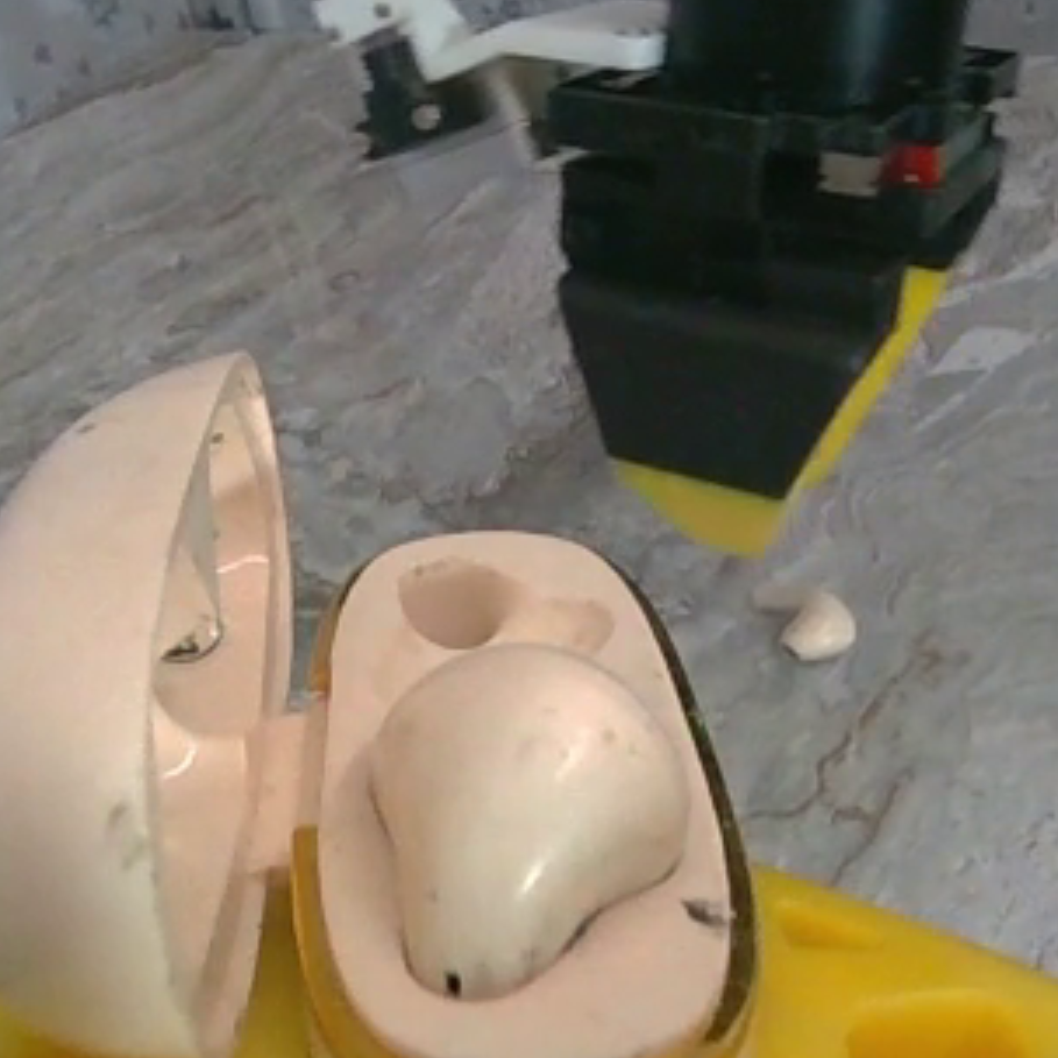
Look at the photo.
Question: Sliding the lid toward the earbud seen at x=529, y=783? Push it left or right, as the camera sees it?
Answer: right

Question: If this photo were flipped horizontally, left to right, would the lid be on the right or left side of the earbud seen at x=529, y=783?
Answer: right

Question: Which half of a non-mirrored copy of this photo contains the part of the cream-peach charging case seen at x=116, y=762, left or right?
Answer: left

